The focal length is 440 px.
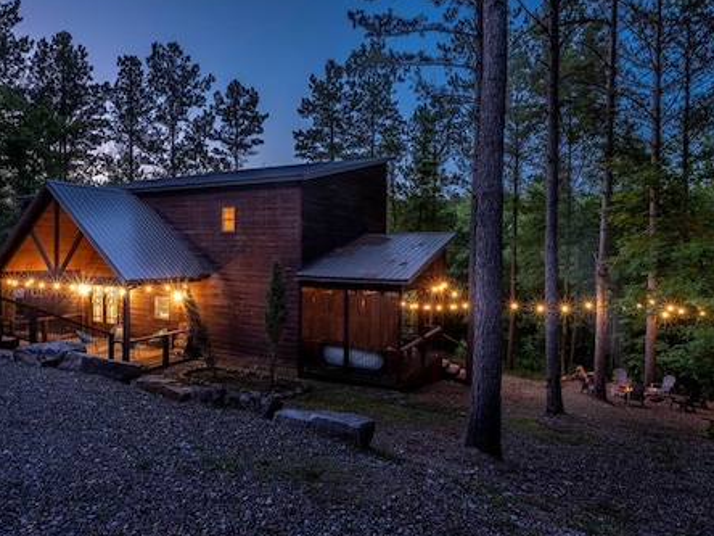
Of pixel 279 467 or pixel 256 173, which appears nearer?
pixel 279 467

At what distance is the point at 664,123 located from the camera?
1316 cm

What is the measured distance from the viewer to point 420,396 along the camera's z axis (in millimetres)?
11735

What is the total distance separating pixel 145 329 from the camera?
1484 cm

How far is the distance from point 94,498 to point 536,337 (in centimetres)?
2231

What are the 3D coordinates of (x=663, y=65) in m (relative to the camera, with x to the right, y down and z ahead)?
(8.05, -5.41, 13.04)

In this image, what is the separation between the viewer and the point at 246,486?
14.4 feet

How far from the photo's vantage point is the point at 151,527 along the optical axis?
3541mm

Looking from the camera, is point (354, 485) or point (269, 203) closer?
point (354, 485)

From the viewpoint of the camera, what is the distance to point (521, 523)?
14.6ft

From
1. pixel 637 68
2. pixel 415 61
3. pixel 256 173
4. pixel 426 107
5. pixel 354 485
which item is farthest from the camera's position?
pixel 426 107

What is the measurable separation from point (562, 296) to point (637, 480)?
1774cm

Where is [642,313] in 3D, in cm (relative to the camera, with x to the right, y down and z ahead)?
(740, 119, 1272)

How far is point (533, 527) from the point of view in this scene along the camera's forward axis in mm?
4422

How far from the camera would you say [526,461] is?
6.90 metres

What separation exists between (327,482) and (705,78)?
14.5 m

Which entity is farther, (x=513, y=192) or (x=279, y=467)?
(x=513, y=192)

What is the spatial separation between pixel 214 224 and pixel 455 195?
12.7 m

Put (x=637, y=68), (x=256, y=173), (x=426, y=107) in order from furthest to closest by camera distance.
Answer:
(x=426, y=107), (x=256, y=173), (x=637, y=68)

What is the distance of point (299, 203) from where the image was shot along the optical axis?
1287 centimetres

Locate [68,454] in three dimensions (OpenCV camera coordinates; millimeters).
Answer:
(-3380, 2180, 4788)

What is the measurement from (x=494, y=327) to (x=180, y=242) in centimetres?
1120

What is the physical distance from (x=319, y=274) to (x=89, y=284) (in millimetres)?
6461
